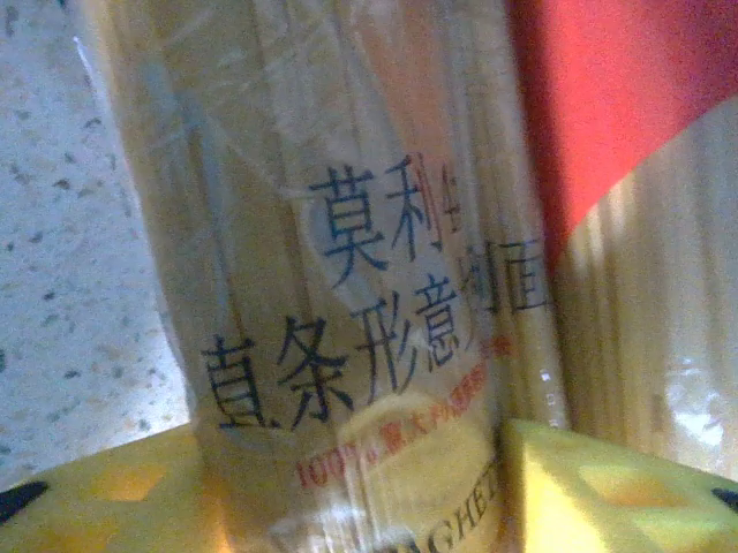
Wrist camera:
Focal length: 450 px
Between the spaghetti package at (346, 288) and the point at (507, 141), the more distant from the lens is the point at (507, 141).
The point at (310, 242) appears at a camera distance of six centimetres.
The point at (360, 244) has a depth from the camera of seven centimetres.
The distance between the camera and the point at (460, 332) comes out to eight centimetres.
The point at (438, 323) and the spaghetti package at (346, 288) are two centimetres apart.
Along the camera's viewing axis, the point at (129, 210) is nine centimetres out.
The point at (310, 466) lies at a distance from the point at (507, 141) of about seven centimetres.
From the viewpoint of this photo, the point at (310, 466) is seven centimetres away.
